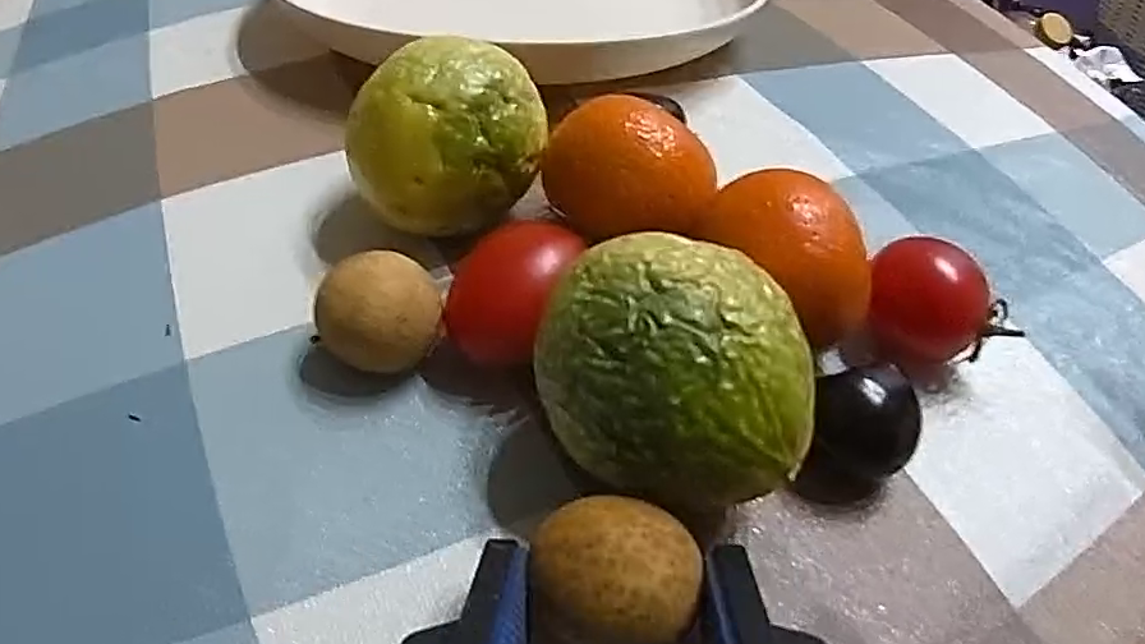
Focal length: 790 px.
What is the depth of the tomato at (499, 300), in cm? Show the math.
Real size ≈ 3.2 cm
Edges: (470, 358), (540, 222)
Size in pixels = √((540 − 470)² + (358 − 222)²) = 153 px
Distance from the camera = focal length × real size ÷ size in pixels = 790 × 3.2 ÷ 153 = 16.5 cm
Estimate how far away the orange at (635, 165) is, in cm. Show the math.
Real size ≈ 3.9 cm
Edges: (542, 171), (713, 161)
Size in pixels = √((713 − 542)² + (171 − 161)²) = 171 px
Distance from the camera = focal length × real size ÷ size in pixels = 790 × 3.9 ÷ 171 = 18.0 cm
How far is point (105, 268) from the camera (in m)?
0.17
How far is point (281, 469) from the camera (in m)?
0.14
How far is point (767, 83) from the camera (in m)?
0.27
